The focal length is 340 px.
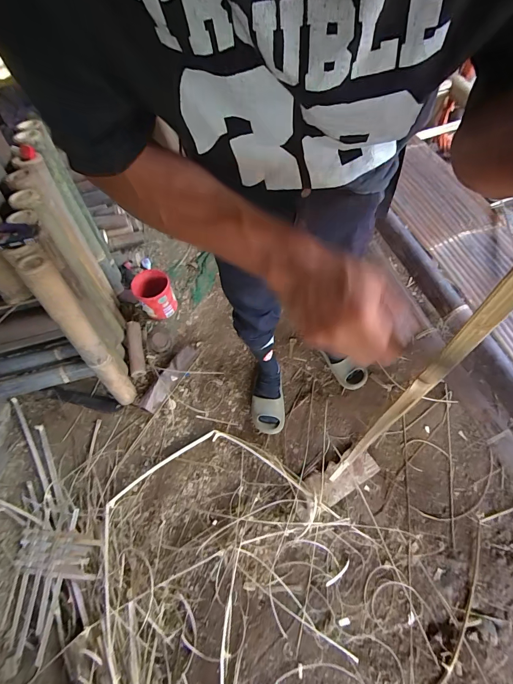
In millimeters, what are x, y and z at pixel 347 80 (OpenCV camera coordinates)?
(64, -185, 238)

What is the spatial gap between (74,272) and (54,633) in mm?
1007

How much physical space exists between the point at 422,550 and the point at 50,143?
1.680 metres

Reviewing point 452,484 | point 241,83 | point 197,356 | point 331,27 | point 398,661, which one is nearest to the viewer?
point 331,27

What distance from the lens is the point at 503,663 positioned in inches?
33.83

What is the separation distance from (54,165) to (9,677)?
1464mm

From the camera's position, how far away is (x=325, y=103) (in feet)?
0.831

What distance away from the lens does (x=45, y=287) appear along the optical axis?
78.7 cm

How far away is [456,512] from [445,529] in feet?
0.197

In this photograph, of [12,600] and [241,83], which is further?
[12,600]

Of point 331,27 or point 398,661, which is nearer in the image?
point 331,27

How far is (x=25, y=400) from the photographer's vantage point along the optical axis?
126.5 cm

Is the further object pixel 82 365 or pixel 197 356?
pixel 197 356

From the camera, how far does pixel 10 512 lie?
1079 millimetres

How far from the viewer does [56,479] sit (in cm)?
110.5

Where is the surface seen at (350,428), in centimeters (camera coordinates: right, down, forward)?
(32.0, 29.4, 114.0)

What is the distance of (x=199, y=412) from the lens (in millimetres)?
1202

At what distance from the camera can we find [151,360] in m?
1.274

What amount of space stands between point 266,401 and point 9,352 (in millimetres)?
875

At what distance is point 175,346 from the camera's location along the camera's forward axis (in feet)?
4.275

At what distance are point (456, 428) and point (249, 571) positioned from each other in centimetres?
79.5

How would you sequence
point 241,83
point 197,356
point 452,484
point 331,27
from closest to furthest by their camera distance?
1. point 331,27
2. point 241,83
3. point 452,484
4. point 197,356

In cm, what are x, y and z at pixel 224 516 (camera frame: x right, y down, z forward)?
(-10.1, 54.8, 105.6)
